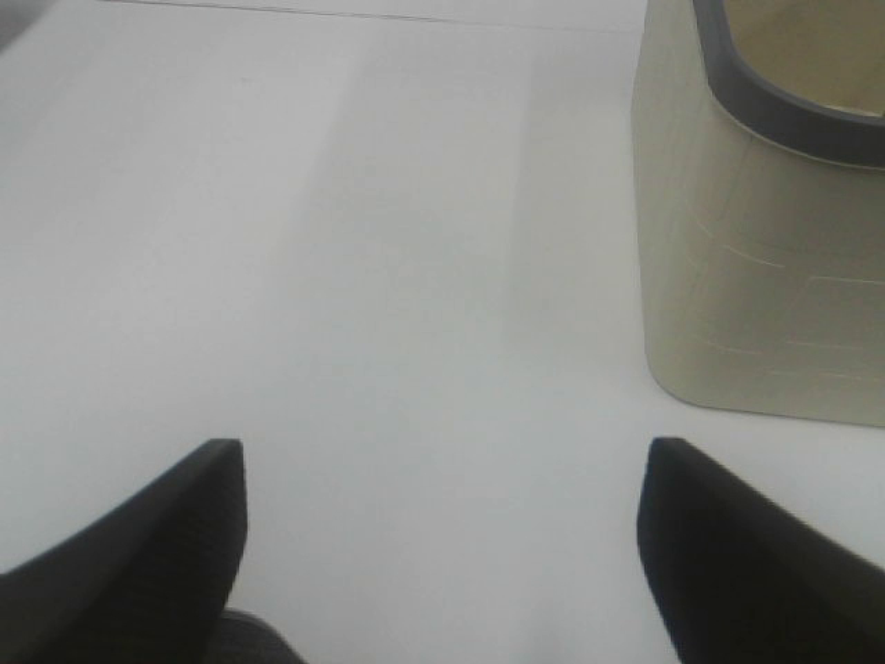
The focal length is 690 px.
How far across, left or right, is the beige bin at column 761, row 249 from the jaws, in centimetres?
Right by 13.6 cm.
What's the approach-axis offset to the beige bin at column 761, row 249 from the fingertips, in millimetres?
Approximately 175 mm.
